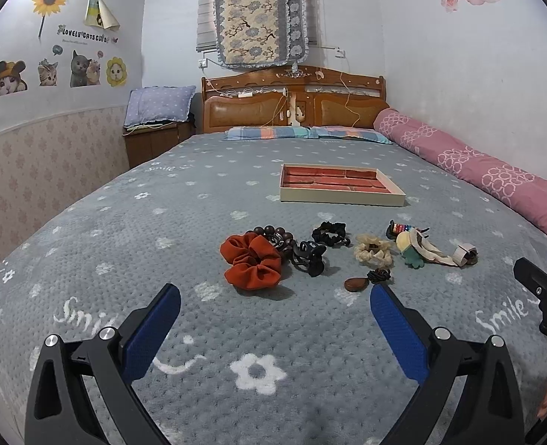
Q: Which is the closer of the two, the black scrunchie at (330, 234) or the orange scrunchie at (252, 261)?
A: orange scrunchie
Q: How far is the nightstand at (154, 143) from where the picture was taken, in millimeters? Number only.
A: 1781
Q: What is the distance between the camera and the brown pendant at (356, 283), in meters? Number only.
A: 0.298
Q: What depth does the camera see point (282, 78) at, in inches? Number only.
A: 73.6
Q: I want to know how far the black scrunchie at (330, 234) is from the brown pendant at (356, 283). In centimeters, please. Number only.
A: 14.5
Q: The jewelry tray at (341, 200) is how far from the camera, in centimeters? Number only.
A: 54.8
